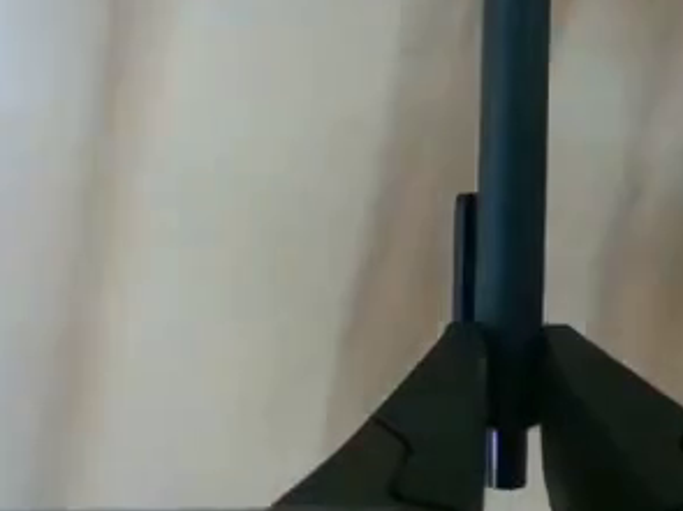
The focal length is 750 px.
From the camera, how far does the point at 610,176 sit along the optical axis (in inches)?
4.95

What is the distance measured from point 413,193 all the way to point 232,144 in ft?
0.12

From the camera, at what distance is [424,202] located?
13.4cm

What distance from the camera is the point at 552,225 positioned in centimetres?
12.9

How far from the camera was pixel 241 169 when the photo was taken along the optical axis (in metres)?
0.14

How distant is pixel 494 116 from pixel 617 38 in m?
0.04

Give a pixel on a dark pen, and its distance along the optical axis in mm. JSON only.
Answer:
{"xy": [512, 79], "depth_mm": 99}

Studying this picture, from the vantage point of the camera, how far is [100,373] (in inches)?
6.03

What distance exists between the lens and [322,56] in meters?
0.14

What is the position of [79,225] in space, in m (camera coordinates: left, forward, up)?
(0.050, 0.152, 0.006)

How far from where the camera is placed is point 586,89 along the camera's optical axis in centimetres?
12.6

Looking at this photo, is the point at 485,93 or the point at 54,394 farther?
the point at 54,394

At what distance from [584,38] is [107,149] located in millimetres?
91

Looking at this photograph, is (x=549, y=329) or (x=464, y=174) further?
(x=464, y=174)

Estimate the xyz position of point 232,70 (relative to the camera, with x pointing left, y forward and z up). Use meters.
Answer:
(0.020, 0.142, 0.035)

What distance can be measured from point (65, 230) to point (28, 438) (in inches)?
1.66

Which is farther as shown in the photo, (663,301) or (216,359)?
(216,359)

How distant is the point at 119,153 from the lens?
0.489 feet
